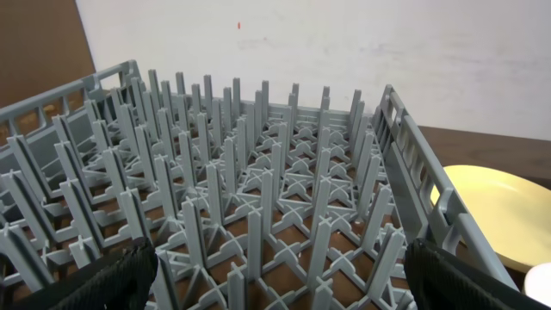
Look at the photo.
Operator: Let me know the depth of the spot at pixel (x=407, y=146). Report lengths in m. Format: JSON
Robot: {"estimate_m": 0.349}
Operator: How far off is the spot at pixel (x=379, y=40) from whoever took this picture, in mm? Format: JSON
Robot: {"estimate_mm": 522}
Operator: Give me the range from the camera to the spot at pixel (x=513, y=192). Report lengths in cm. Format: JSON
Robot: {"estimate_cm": 38.8}
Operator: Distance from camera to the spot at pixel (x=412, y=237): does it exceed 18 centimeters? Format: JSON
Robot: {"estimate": true}
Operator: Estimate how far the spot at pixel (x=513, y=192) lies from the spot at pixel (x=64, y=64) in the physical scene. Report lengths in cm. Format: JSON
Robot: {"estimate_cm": 81.7}
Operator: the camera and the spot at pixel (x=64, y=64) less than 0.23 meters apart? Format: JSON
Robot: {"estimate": false}
